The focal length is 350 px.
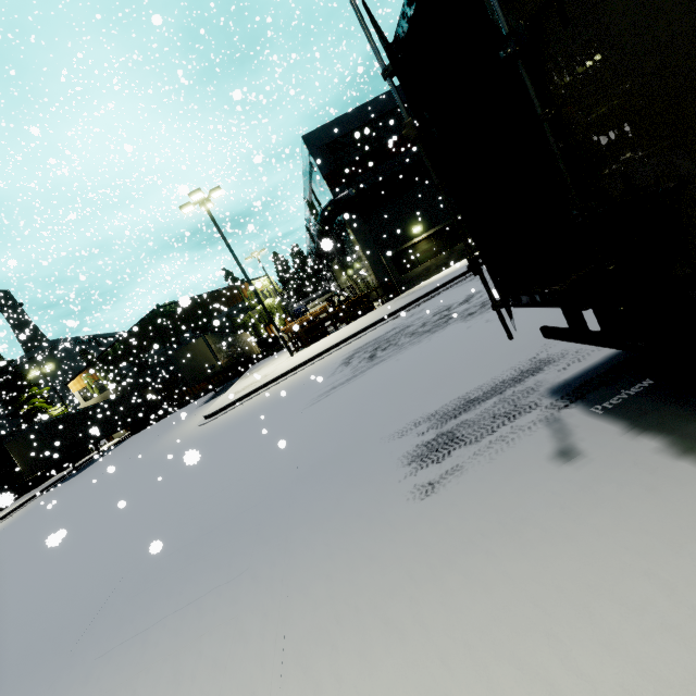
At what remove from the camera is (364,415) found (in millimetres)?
6273

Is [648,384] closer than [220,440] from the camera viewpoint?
Yes

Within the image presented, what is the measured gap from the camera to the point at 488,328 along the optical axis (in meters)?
7.31

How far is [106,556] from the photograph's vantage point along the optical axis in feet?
21.2

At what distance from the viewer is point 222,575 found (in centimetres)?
396

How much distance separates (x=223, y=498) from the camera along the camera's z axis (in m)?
6.12

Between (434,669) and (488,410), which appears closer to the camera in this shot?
(434,669)

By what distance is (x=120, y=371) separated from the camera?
37594mm

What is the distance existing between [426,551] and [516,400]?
7.24 ft

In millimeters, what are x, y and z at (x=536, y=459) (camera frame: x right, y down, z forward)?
(1693, 1000, 3123)

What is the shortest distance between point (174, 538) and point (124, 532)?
255 centimetres

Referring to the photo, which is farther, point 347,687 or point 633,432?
point 633,432

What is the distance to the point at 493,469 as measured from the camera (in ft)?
10.8

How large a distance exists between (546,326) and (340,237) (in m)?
24.5

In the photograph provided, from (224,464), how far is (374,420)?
4.16 meters

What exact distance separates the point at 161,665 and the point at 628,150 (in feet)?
17.0

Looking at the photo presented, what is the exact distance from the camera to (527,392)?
13.9 feet

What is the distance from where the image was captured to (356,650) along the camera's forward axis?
2.34 metres

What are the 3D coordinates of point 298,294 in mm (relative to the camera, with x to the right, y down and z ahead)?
(-11153, -12133, 78438)

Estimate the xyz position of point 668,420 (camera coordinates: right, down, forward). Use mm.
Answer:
(2561, 578, 2783)

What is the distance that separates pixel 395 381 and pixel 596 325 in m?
3.60

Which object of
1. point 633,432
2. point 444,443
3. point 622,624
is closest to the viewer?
point 622,624

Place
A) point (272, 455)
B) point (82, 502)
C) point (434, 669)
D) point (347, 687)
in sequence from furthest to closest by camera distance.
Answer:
point (82, 502)
point (272, 455)
point (347, 687)
point (434, 669)
